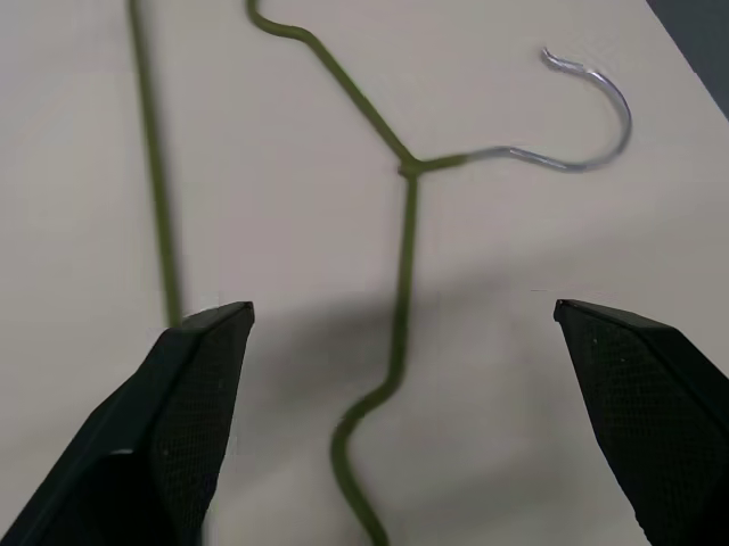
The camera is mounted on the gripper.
(1) distance camera the surface at (406, 155)
[A] 8 cm
[B] 15 cm
[C] 4 cm
[D] 30 cm
Solution: B
(2) distance camera the surface at (415, 154)
[A] 5 cm
[B] 7 cm
[C] 15 cm
[D] 10 cm
Solution: C
(3) distance camera the surface at (361, 262)
[A] 4 cm
[B] 7 cm
[C] 14 cm
[D] 26 cm
Solution: C
(4) distance camera the surface at (148, 61)
[A] 10 cm
[B] 3 cm
[C] 6 cm
[D] 16 cm
Solution: D
